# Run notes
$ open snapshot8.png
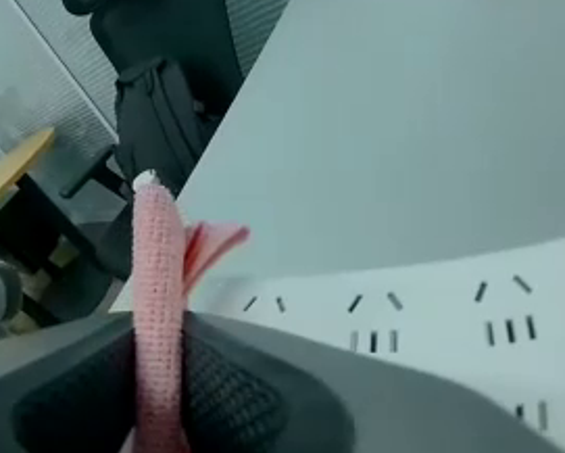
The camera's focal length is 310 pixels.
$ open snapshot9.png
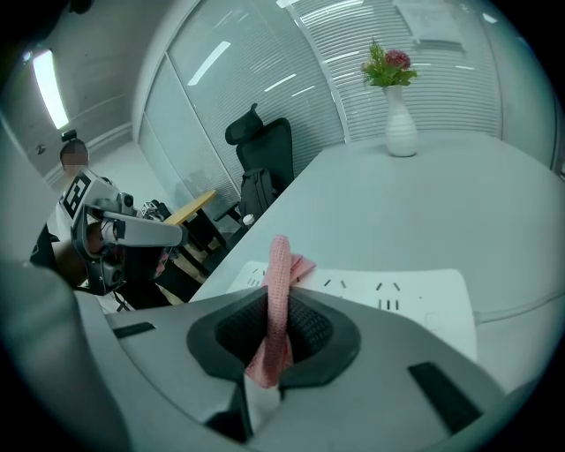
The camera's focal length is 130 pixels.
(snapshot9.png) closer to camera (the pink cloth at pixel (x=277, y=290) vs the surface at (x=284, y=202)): the pink cloth at pixel (x=277, y=290)
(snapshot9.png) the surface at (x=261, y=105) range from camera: 76.9 centimeters
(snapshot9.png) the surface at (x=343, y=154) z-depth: 51.2 centimeters
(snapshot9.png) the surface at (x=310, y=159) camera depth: 89.2 centimeters
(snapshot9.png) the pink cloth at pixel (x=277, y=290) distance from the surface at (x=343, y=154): 61.3 centimeters
